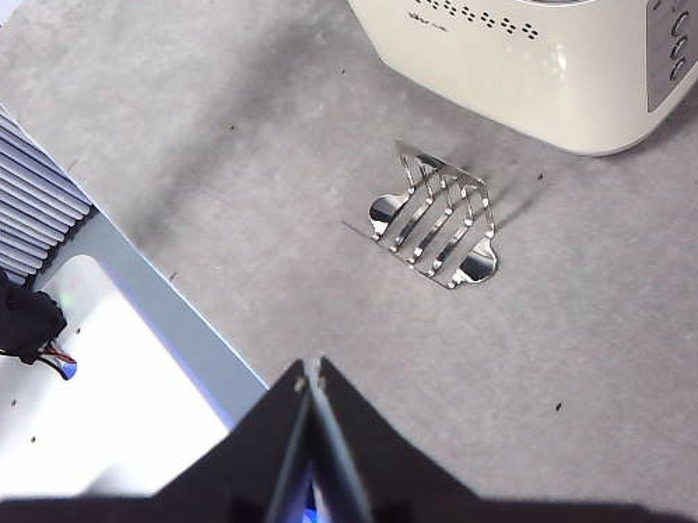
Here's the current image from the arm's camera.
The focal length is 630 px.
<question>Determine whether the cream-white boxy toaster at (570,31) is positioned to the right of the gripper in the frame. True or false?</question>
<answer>true</answer>
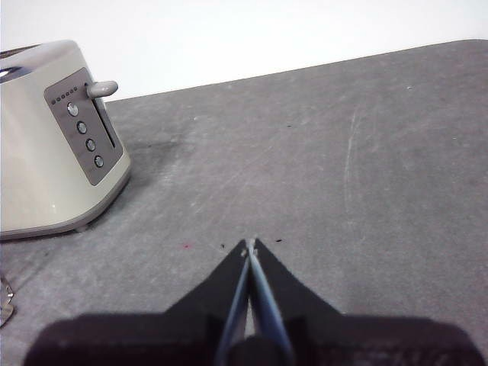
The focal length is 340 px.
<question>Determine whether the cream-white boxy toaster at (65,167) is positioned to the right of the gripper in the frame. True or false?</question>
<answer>false</answer>
